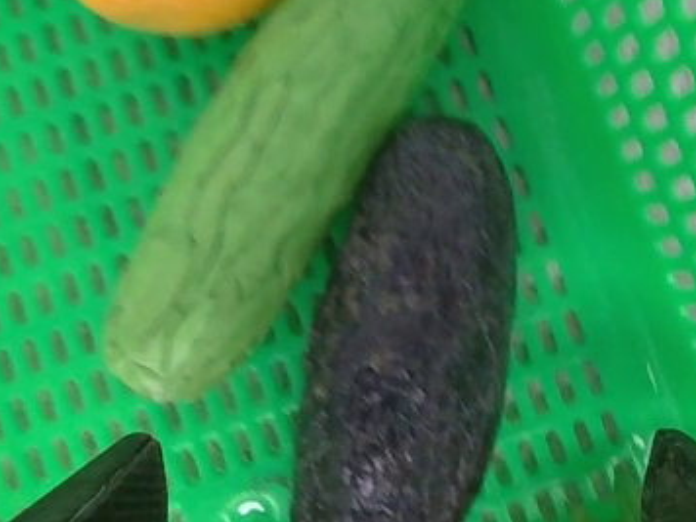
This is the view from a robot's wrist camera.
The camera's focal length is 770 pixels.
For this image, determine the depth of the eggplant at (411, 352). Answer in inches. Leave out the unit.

5.4

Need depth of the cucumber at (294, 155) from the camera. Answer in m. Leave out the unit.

0.145

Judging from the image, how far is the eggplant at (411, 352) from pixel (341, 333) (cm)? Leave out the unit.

1.4

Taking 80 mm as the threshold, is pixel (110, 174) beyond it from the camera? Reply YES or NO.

YES.

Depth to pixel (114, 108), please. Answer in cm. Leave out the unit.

18.1

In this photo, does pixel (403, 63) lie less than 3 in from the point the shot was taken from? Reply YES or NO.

NO.

